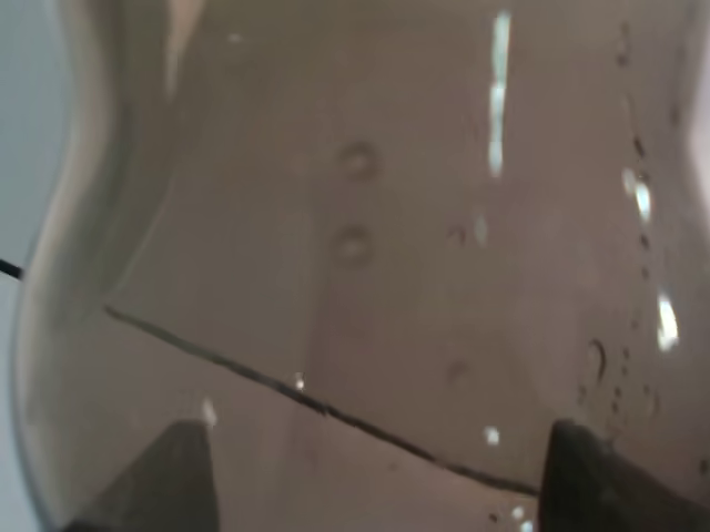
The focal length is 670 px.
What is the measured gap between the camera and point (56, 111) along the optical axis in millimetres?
365

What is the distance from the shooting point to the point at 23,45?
36.9cm

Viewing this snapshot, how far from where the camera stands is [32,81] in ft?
1.21

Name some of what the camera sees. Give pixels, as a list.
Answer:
- bottle (366, 245)

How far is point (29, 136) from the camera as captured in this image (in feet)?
1.20

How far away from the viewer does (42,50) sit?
0.37m

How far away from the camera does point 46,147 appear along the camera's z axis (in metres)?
0.36
